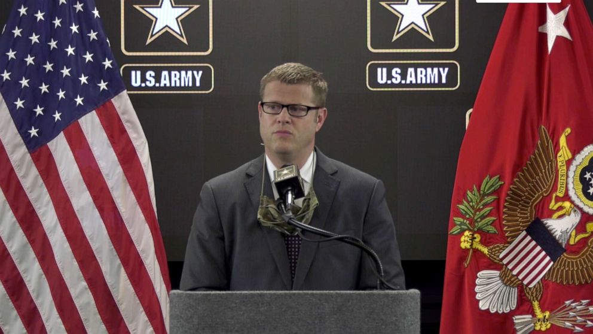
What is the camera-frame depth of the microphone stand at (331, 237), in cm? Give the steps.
Edge pixels: (284, 211), (398, 288)
Actual size parallel to the image plane ≈ 27.3 cm
Size in the image = √((398 − 284)² + (288 − 211)²) = 138 px
Focal length ≈ 2340 px
Distance = focal length × actual size / size in the image = 2340 × 27.3 / 138 = 462.9 cm
